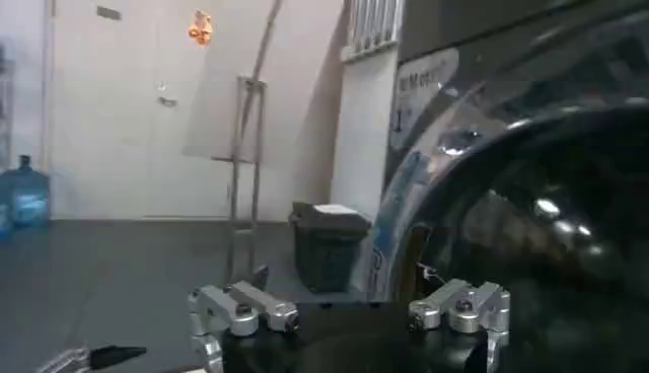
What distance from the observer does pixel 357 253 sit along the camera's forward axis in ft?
6.452

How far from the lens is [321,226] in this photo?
1.797 m

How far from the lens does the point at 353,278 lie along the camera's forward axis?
6.547 ft

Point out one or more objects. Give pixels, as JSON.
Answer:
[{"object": "blue water bottle", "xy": [23, 192]}, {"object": "dark bin", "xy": [327, 243]}, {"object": "pale door", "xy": [132, 102]}]

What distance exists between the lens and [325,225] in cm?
179.7
